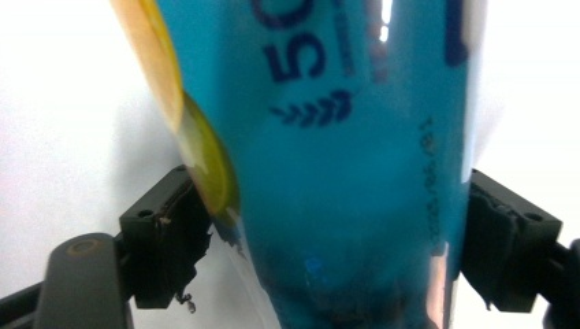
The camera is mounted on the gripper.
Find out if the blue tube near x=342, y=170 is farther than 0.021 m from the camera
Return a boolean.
true
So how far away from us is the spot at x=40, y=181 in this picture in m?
0.086 m
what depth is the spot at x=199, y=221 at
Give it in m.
0.079 m
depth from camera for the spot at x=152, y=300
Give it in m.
0.067 m
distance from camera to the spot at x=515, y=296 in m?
0.068 m
